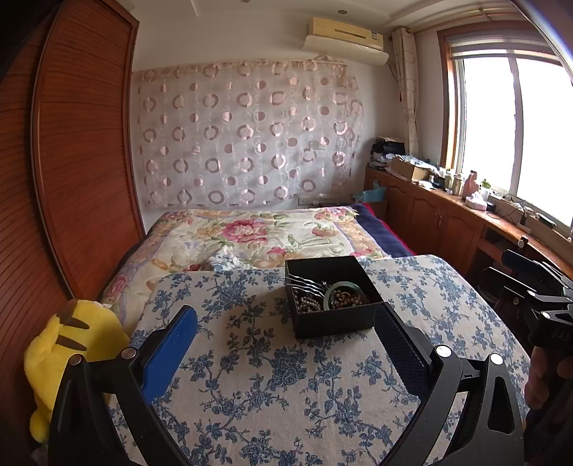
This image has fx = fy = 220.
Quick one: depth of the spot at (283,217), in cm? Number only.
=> 143.5
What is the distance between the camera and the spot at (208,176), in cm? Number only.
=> 199.8
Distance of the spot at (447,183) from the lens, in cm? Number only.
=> 148.2
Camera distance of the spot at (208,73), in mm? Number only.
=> 1516
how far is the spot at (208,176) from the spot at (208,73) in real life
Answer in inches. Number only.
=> 41.6
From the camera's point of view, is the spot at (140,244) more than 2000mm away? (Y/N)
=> N
